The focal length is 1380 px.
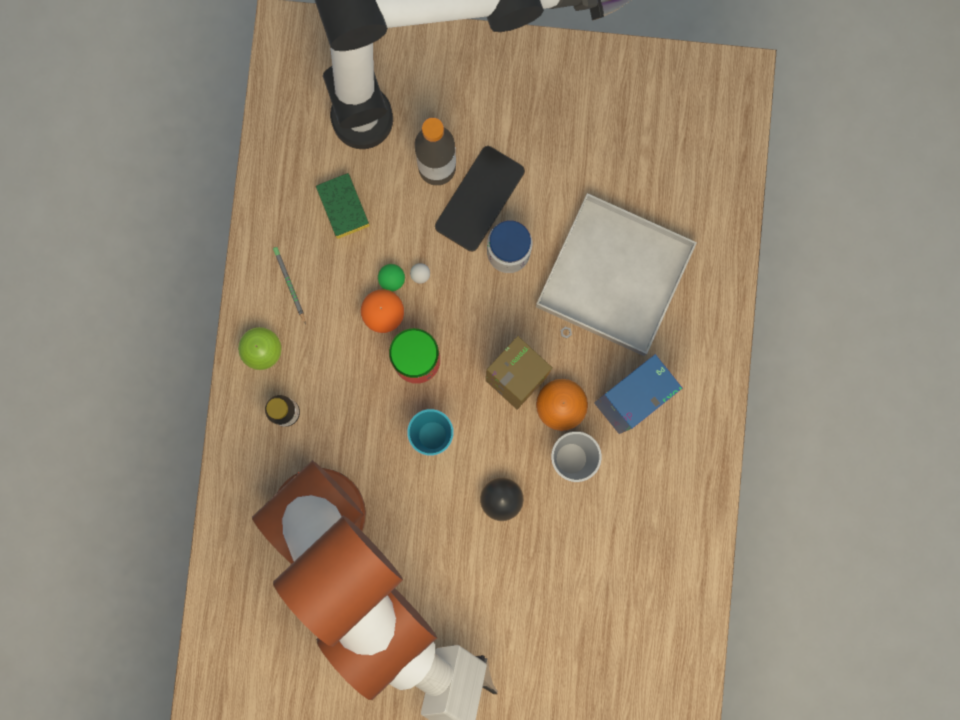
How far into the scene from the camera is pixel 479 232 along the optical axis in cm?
215.4

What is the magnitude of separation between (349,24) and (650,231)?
0.686 m

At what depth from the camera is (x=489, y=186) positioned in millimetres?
2161

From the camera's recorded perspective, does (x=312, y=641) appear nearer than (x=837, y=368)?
Yes

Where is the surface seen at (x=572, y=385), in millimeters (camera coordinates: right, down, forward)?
(139, 38, 2080)

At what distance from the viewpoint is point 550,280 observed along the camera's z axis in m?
2.153

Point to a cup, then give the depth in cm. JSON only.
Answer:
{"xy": [430, 432], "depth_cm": 212.8}

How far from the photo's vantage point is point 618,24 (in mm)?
2948

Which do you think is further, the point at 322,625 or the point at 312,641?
the point at 312,641

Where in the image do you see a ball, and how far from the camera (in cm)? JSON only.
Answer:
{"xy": [501, 499], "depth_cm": 205.6}

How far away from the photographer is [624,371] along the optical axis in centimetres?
214.2

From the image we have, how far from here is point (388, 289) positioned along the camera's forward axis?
212.4cm

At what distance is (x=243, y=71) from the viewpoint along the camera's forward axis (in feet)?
9.628

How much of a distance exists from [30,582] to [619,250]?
1462mm

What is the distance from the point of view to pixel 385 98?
7.046 ft

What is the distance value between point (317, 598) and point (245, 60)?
1626mm

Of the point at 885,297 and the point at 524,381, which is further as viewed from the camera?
the point at 885,297

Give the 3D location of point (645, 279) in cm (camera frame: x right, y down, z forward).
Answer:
(25.8, -12.6, 215.3)

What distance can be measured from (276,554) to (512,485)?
379 millimetres
